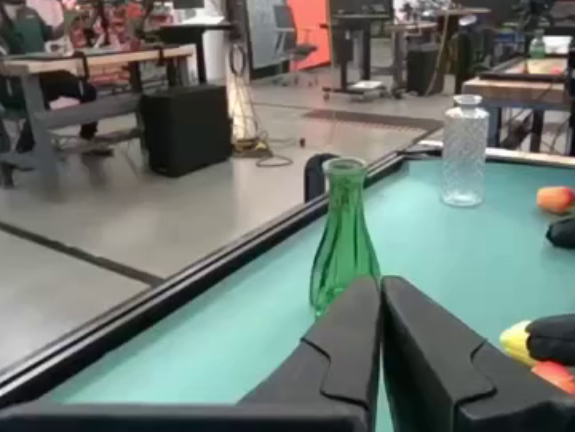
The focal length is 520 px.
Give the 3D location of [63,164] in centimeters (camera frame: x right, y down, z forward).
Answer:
(-171.6, -40.2, 414.8)

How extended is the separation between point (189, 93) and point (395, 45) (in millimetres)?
3034

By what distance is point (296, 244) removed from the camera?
558 millimetres

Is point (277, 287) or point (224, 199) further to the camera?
point (224, 199)

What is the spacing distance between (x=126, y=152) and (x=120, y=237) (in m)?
1.720

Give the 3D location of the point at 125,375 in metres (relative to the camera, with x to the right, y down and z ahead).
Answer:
(-0.113, 0.112, 0.375)

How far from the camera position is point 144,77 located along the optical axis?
431.8 centimetres

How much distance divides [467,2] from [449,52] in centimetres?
57.7

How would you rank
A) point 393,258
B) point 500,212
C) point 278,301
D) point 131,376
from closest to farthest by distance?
point 131,376
point 278,301
point 393,258
point 500,212

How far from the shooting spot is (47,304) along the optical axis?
2.191 m

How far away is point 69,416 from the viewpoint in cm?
3.6

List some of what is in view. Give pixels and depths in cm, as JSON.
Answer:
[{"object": "seated person", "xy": [18, 29], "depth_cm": 332.0}]

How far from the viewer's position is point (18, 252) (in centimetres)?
270.2

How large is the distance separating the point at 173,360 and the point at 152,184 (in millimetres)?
3314

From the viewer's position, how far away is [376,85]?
5.879 metres

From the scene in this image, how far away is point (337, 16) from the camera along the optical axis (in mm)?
5879

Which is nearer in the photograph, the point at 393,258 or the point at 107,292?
the point at 393,258

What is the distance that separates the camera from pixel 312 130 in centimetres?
472.8
